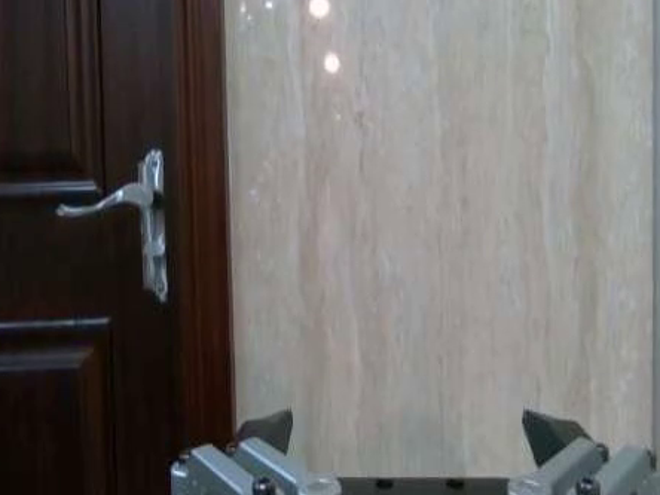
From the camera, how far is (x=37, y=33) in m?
0.683

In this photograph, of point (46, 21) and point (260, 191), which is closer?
point (260, 191)

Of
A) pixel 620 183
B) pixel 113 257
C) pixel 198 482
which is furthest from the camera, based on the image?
pixel 113 257

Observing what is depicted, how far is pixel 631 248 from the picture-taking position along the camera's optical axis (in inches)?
21.62

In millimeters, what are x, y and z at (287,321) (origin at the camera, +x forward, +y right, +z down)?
(570, -47, 66)

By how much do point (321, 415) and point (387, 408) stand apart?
0.078 meters

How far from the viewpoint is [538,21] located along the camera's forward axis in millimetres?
554

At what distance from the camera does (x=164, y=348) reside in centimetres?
67.6

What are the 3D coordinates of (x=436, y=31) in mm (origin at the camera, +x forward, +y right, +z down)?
(560, 127, -191)

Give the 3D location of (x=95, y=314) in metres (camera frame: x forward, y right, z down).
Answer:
(0.681, -0.311, 0.068)

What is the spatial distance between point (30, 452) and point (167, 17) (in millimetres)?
477

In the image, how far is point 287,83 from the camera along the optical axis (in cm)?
57.0

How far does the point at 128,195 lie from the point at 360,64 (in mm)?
317

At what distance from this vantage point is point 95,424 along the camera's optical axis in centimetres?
68.2

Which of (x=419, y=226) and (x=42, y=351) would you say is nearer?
(x=419, y=226)

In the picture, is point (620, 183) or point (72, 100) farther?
point (72, 100)

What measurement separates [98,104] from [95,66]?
38 millimetres

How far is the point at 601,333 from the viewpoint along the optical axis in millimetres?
550

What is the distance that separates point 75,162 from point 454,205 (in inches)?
19.77

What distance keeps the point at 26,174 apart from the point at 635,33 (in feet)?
2.607

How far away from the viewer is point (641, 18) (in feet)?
1.800

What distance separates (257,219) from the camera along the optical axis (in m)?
0.572

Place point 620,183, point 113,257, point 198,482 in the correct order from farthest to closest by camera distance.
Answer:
point 113,257, point 620,183, point 198,482
